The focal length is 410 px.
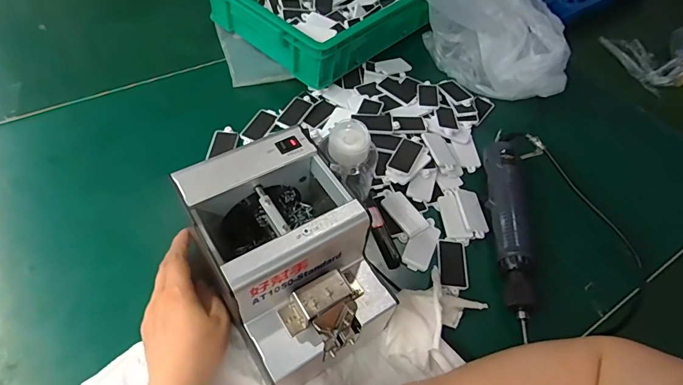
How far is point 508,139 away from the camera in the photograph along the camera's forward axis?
54.9 centimetres

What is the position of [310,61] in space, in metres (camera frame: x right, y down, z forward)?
(-0.045, -0.185, 0.584)

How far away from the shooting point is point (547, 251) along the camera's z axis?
48.2cm

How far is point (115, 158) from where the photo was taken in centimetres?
53.7

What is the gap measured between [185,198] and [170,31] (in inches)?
18.72

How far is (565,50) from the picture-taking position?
569 millimetres

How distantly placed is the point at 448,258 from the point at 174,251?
300mm

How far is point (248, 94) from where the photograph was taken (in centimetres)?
60.4

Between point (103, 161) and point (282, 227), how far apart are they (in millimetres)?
332

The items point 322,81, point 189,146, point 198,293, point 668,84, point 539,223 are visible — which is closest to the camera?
point 198,293

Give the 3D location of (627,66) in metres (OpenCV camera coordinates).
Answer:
(1.349, -0.593, 1.941)

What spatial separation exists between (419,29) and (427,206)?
1.224 feet

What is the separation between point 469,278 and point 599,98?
47.1cm

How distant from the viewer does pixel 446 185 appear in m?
0.543

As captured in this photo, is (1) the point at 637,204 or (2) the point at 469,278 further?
(1) the point at 637,204

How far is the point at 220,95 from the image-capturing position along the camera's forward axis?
599 millimetres

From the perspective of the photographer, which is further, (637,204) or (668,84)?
(668,84)

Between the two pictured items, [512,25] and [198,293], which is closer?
[198,293]

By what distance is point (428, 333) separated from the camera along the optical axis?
1.351ft

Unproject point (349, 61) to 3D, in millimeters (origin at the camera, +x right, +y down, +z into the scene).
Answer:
(12, -201, 634)

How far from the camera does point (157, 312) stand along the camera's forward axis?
0.363m

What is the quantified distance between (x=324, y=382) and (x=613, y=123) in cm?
65.7

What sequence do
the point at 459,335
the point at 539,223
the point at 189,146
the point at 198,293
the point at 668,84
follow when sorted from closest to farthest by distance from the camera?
the point at 198,293
the point at 459,335
the point at 539,223
the point at 189,146
the point at 668,84
